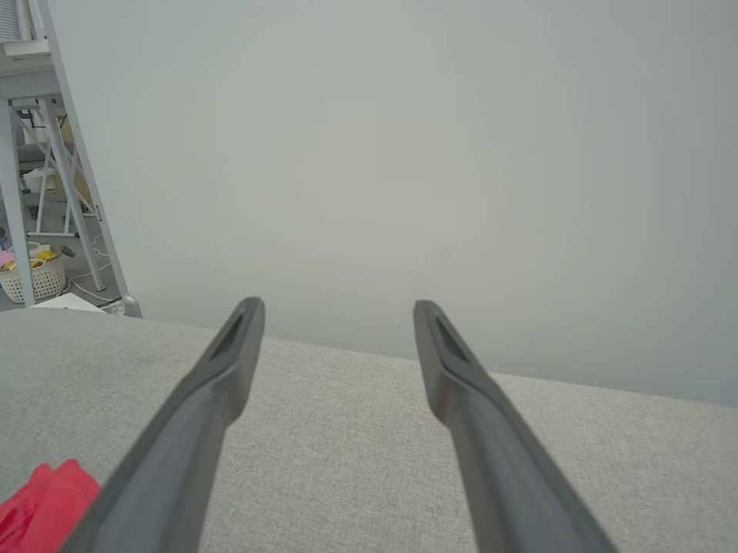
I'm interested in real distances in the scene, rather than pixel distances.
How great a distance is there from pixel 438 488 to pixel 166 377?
0.942 ft

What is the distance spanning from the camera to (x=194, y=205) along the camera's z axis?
0.662 metres

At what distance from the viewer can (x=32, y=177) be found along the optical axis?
7.687 feet

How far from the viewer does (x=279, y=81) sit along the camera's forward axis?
52.7 cm

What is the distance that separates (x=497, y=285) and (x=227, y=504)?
447mm

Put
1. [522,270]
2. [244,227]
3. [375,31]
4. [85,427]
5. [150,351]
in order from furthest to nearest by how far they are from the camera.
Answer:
[244,227], [522,270], [375,31], [150,351], [85,427]

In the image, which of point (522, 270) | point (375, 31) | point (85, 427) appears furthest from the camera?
point (522, 270)

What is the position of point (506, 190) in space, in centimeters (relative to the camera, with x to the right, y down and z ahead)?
(17.8, -11.1, 51.3)

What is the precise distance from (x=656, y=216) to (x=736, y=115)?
124mm

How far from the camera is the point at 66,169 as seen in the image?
1.265 metres

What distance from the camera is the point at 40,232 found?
2123 mm

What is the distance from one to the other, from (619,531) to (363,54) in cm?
53.7

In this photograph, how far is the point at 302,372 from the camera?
405 millimetres

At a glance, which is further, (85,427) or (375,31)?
(375,31)

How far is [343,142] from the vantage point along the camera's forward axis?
1.776ft

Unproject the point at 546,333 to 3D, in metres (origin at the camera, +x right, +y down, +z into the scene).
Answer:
(0.255, 0.083, 0.579)

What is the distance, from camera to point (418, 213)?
555 mm

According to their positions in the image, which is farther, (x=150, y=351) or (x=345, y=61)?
(x=345, y=61)

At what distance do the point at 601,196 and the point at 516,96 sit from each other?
16.0 centimetres

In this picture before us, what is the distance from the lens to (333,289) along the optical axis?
0.650 m

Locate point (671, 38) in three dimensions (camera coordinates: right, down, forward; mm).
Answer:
(311, -245, 406)

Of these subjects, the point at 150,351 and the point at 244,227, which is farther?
the point at 244,227

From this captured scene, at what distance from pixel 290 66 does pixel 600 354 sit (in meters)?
0.597
